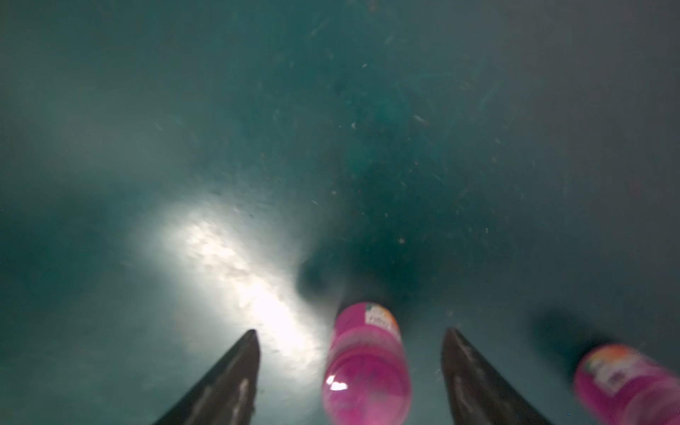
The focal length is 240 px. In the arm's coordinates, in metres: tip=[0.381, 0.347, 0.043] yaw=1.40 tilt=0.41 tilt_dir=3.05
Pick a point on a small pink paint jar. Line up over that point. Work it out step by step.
Small pink paint jar: pixel (367, 367)
Spot straight below the gripper: (348, 343)
Error right in the image ~ 0.007 m
Error up in the image ~ -0.001 m
Image right, in the arm's axes = (cos(yaw), sin(yaw)) = (cos(1.40), sin(1.40)) = (0.170, 0.985)
Image up, in the arm's axes = (-sin(yaw), cos(yaw)) = (-0.985, 0.170)
Move = error right * image right + error up * image up = 0.007 * (0.170, 0.985) + (-0.001) * (-0.985, 0.170) = (0.002, 0.007) m
Goal = tip + move = (0.381, 0.347) + (0.002, 0.007) = (0.383, 0.354) m
Distance to move = sqrt(0.002**2 + 0.007**2) = 0.007 m
Lined up to begin with (within 0.02 m)? 0.007 < 0.02, so yes
